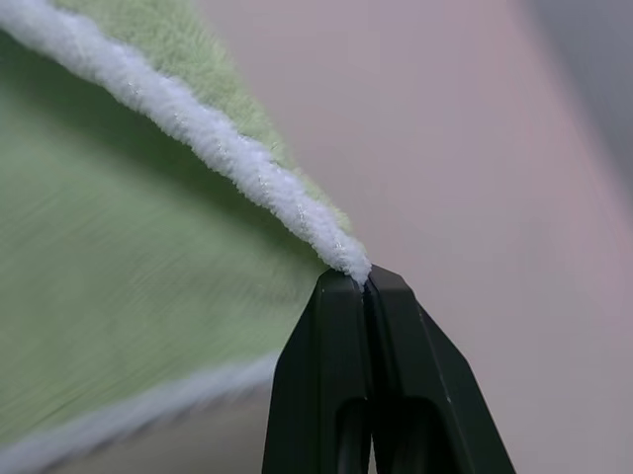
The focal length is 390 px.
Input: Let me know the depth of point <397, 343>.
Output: 6.5 cm
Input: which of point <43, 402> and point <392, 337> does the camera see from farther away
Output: point <43, 402>
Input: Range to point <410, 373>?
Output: 6.1 cm
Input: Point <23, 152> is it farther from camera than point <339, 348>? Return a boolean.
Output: true
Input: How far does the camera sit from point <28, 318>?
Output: 9.5 cm
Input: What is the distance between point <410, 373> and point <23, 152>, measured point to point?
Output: 10.1 cm
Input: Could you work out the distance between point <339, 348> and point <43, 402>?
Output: 7.8 cm
